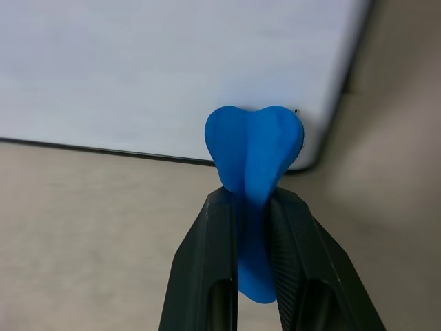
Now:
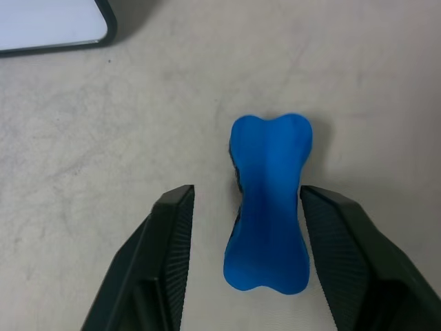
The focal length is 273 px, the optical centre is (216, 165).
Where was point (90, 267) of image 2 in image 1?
out of view
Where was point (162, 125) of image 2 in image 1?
hidden
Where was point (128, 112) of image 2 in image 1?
hidden
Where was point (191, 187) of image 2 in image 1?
on the gripper
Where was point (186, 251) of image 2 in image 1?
on the gripper
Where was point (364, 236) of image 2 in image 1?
on the gripper
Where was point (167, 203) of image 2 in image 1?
on the gripper
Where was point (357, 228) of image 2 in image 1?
on the gripper
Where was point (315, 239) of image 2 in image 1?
on the gripper
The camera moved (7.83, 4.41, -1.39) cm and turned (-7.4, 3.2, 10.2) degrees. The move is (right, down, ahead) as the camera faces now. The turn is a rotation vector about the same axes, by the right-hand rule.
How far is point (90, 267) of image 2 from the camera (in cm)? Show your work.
Same point in image 1: out of view, so can't triangulate
Estimated depth ≈ 13.3 cm
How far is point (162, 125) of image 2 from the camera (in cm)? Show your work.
Same point in image 1: hidden, so can't triangulate
Estimated depth ≈ 13.7 cm
